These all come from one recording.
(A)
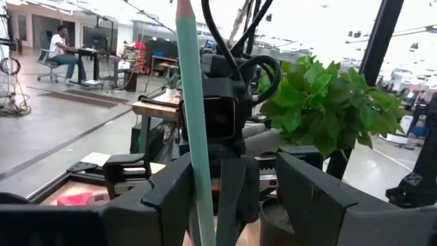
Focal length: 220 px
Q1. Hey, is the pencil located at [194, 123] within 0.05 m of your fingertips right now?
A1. Yes.

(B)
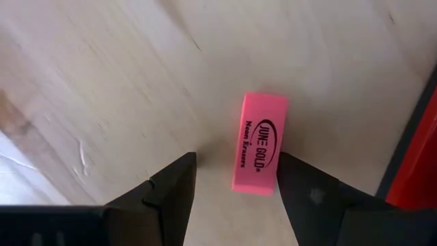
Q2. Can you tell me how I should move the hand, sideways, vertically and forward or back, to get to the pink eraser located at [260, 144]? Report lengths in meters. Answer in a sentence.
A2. The move is 0.008 m to the right, 0.013 m up and 0.006 m back.

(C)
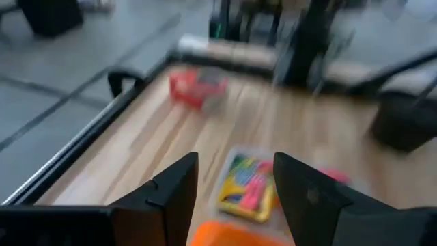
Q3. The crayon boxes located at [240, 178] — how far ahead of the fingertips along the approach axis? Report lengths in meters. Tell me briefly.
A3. The crayon boxes located at [240, 178]: 0.227 m.

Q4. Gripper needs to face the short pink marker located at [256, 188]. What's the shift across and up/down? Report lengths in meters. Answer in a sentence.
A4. Slide 0.049 m to the right and 0.168 m down.

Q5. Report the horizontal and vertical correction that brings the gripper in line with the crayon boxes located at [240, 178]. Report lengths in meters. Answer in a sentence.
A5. Move 0.024 m to the right and 0.160 m down to align with the crayon boxes located at [240, 178].

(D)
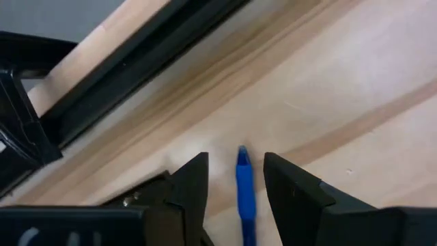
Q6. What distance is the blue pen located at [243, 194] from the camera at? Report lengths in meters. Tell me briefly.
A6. Estimated at 0.130 m.

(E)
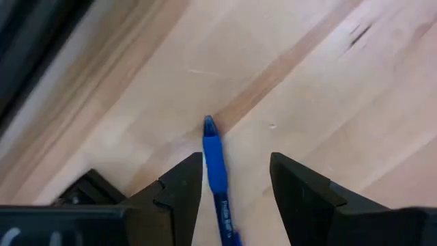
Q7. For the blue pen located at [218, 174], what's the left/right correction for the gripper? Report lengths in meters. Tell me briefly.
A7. Looks like 0.011 m to the left.

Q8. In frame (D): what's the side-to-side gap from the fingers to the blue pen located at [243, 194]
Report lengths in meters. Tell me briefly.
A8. 0.004 m to the right, roughly.

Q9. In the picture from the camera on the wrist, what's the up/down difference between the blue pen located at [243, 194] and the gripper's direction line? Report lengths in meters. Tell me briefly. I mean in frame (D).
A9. Looks like 0.028 m down.

